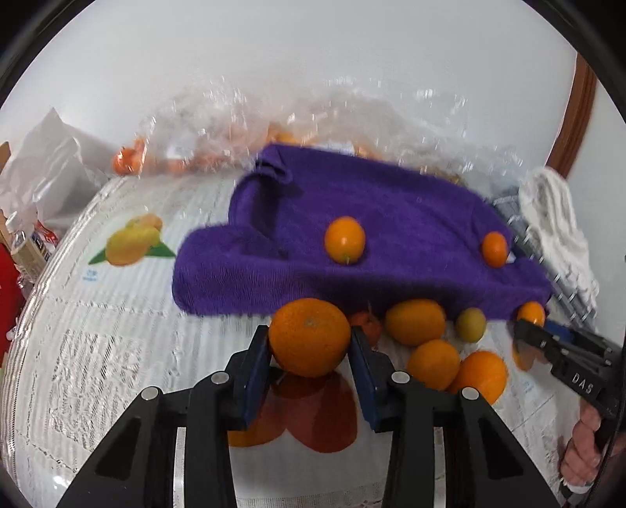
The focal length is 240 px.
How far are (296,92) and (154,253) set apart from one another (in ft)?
1.012

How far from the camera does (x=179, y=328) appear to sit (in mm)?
130

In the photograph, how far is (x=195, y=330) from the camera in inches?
5.17

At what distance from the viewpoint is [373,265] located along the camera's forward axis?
0.625 feet

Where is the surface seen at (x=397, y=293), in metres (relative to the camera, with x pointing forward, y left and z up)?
(0.141, -0.053, -0.014)

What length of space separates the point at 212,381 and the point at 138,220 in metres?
0.194

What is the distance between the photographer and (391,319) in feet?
0.464

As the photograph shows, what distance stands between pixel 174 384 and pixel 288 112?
0.341 metres

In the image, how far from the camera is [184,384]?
0.108 metres

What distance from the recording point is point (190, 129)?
222 mm

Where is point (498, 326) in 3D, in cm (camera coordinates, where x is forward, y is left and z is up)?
(17.2, -17.8, -5.3)

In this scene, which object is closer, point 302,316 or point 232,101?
point 302,316

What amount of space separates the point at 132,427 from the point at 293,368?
74mm

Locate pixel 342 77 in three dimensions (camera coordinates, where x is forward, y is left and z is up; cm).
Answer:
(28.0, -4.8, 29.9)

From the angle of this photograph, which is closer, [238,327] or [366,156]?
[238,327]

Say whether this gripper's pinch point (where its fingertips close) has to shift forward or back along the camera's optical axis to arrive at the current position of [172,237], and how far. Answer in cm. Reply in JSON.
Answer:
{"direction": "forward", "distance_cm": 4.8}

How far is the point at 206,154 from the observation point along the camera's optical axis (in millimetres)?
231

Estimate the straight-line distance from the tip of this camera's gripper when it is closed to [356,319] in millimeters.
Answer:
28

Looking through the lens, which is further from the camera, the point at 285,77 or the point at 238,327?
the point at 285,77

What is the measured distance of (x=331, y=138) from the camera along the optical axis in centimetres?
28.7

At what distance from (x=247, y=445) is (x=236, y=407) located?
54mm

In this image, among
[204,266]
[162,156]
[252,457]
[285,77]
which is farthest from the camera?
[285,77]

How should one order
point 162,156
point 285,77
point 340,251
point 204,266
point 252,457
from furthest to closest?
1. point 285,77
2. point 162,156
3. point 340,251
4. point 204,266
5. point 252,457

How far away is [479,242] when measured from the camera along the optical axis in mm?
254

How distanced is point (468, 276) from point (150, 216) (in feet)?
1.055

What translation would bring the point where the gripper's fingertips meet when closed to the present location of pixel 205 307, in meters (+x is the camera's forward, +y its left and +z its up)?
(0.005, 0.064, 0.012)

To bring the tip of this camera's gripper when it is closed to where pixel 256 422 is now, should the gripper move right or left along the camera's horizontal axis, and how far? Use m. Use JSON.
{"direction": "left", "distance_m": 0.028}
